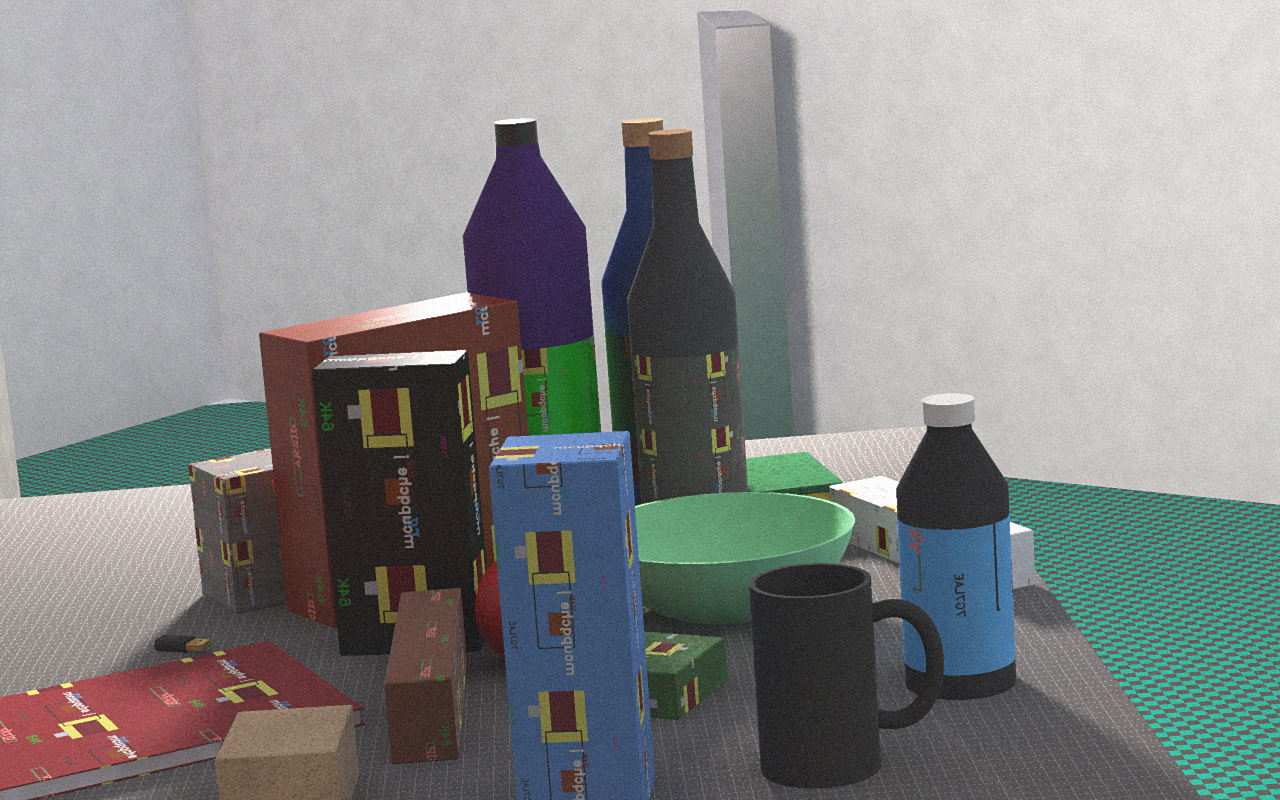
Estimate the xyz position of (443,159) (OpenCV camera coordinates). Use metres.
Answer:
(-0.428, -0.524, 5.600)

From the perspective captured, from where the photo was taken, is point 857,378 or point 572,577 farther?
point 857,378

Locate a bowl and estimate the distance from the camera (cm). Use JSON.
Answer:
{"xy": [729, 539], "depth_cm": 176.5}

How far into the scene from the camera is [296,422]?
1702 mm

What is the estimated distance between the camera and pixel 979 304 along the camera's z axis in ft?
15.963

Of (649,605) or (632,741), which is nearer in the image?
(632,741)

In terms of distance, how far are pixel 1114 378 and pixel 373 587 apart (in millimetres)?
3261

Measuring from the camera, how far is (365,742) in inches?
58.55

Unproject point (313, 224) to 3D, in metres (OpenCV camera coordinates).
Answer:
(-0.746, -0.401, 5.880)

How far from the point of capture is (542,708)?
1326 mm

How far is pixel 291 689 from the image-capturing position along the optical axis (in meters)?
1.558

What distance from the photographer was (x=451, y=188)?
18.386 ft

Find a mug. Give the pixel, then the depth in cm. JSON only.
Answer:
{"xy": [827, 673], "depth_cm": 135.1}

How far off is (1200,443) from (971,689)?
327.0cm

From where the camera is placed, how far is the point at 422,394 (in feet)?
5.274

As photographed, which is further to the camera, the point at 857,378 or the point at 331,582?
the point at 857,378

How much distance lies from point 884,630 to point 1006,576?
0.516ft

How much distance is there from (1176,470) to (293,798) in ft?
11.583

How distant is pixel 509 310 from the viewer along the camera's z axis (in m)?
1.769
